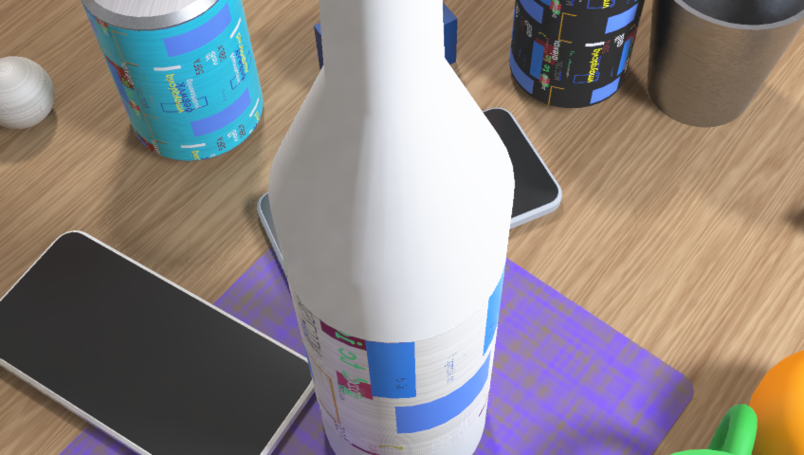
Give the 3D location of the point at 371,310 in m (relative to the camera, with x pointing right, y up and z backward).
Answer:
(-0.009, -0.025, -0.298)

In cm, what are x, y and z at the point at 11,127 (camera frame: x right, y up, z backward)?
(-21.4, 5.5, -54.3)

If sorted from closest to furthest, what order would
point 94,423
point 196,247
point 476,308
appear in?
point 476,308 < point 94,423 < point 196,247

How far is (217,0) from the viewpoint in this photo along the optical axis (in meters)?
0.462

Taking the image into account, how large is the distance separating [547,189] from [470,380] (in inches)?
6.91

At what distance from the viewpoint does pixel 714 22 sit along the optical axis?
46.9 centimetres

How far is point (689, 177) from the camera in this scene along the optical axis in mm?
530

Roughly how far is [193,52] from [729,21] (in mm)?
295

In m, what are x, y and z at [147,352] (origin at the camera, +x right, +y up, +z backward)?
(-0.121, -0.060, -0.473)

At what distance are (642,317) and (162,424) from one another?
23.4 centimetres

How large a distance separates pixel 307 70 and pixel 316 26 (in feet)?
0.120

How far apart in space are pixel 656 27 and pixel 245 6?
9.79 inches

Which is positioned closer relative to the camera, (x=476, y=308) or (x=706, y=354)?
(x=476, y=308)

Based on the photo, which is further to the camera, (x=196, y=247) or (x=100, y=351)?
(x=196, y=247)

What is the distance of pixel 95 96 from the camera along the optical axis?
57.1cm

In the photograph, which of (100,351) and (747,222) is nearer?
(100,351)

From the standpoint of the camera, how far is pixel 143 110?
1.666 ft

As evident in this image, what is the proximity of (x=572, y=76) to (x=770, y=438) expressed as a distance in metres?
0.216

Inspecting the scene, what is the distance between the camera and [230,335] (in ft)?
1.563

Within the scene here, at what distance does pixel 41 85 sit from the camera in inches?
21.17

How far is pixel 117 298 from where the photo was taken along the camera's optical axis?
1.604 feet

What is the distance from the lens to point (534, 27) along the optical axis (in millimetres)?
513

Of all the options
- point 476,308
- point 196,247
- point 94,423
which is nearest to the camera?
point 476,308
